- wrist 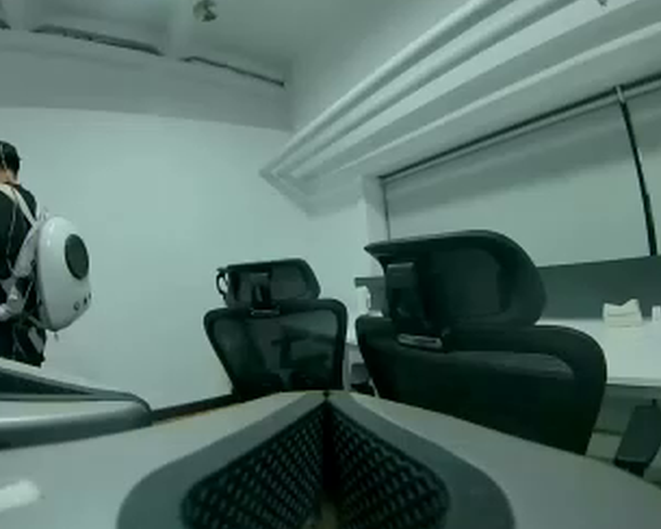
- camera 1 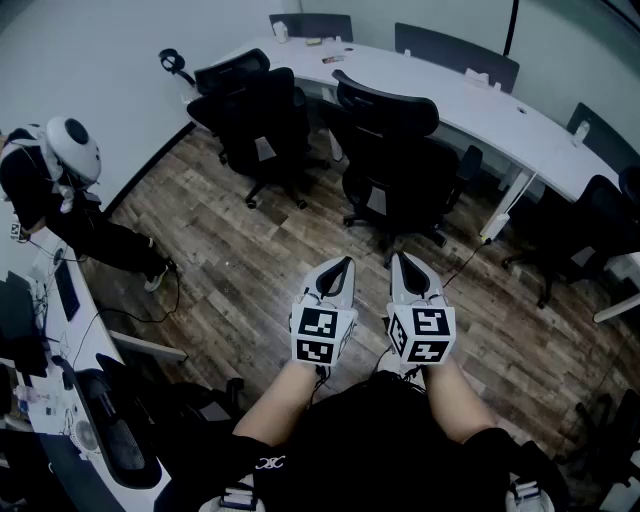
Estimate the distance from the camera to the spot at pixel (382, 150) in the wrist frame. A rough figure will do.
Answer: around 2.2 m
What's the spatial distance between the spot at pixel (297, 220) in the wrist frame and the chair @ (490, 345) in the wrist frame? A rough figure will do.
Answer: around 2.6 m
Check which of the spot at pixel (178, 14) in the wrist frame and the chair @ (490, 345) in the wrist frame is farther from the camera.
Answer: the spot at pixel (178, 14) in the wrist frame
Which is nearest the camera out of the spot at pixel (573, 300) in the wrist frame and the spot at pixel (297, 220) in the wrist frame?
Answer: the spot at pixel (573, 300) in the wrist frame
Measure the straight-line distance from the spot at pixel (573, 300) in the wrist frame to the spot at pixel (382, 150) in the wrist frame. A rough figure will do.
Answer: around 1.5 m
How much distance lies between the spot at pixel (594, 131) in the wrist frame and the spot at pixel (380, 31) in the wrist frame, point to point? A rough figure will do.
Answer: around 1.5 m
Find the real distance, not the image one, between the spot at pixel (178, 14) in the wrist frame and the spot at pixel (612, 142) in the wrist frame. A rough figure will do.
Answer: around 2.8 m
